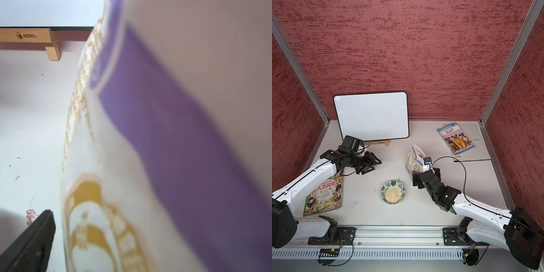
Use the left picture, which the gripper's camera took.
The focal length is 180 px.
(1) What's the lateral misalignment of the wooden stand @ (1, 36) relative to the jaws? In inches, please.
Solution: 8.0 inches left, approximately.
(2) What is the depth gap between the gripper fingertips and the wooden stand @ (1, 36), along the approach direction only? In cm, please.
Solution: Around 26.4 centimeters to go.
